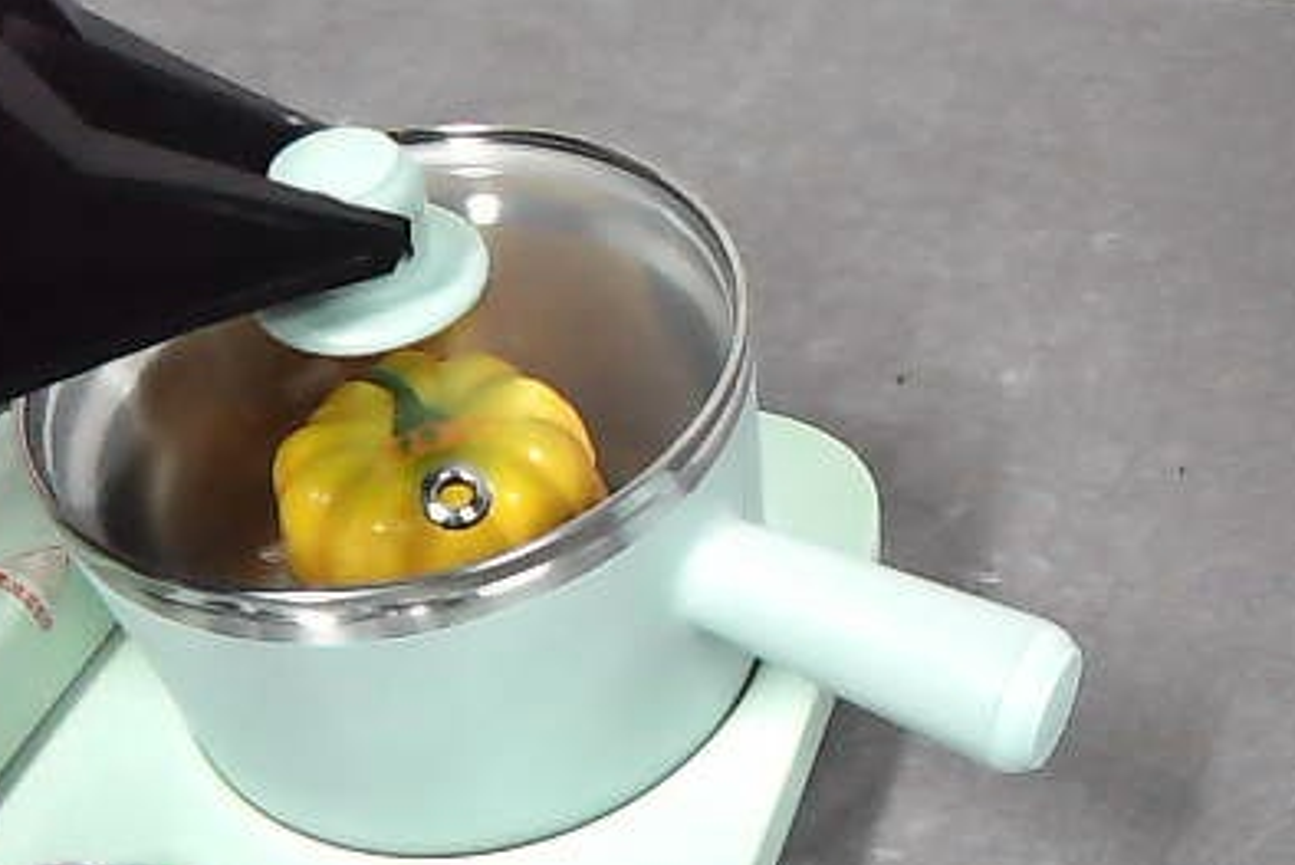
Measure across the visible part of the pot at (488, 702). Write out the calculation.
Real size ~ 14.5 cm
Opposite edges: (237, 787), (754, 426)
Size in pixels = sqrt((754 - 237)**2 + (787 - 426)**2) = 631 px
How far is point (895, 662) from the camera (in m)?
0.296
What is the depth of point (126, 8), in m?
0.742
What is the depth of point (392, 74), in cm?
68.4
